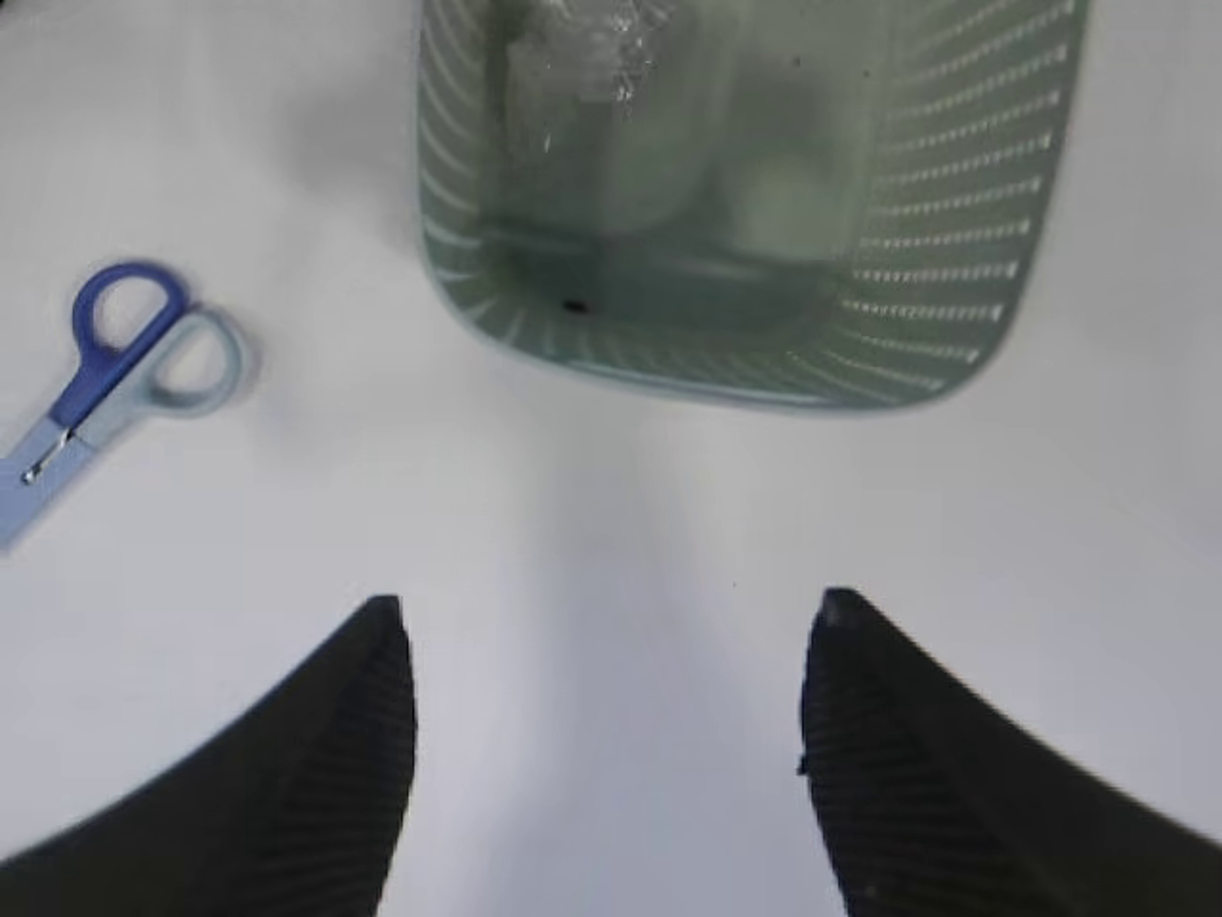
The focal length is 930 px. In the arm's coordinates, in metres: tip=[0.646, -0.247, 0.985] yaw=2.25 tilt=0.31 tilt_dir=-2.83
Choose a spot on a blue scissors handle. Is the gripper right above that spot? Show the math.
Blue scissors handle: at (104, 363)
Where the gripper would land: (528, 421)
Gap right in the picture ~ -0.126 m
Gap up in the picture ~ 0.021 m
Picture right, in the arm's axes = (cos(yaw), sin(yaw)) = (cos(2.25), sin(2.25)) = (-0.628, 0.778)
Picture up, in the arm's axes = (-sin(yaw), cos(yaw)) = (-0.778, -0.628)
Move = gap right * picture right + gap up * picture up = -0.126 * (-0.628, 0.778) + 0.021 * (-0.778, -0.628) = (0.063, -0.111) m
Target = tip + move = (0.646, -0.247) + (0.063, -0.111) = (0.709, -0.358) m
Distance to move = sqrt(0.063**2 + (-0.111)**2) = 0.128 m
Lined up (within 0.02 m)? 0.128 >= 0.02, so no
